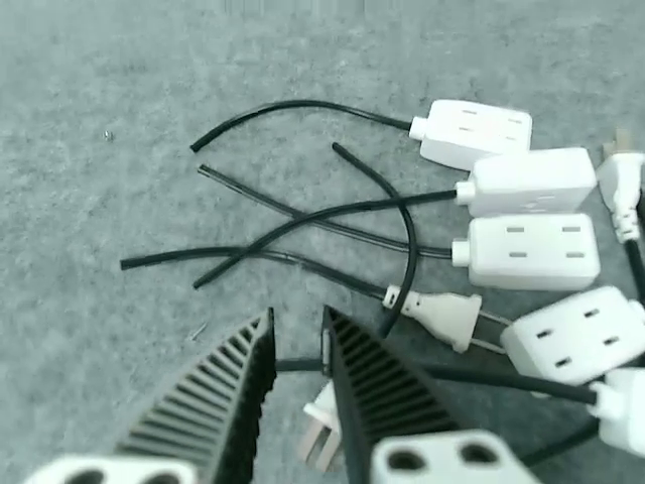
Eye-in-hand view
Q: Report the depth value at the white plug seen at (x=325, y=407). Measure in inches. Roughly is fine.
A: 6 in
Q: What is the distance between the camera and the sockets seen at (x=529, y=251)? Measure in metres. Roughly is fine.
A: 0.17 m
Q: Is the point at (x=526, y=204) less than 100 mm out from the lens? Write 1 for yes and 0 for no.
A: 0
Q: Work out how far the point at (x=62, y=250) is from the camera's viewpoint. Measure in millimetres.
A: 192 mm
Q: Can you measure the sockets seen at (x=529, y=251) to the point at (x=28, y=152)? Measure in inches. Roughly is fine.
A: 9 in
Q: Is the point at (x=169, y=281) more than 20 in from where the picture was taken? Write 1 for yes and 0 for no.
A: 0
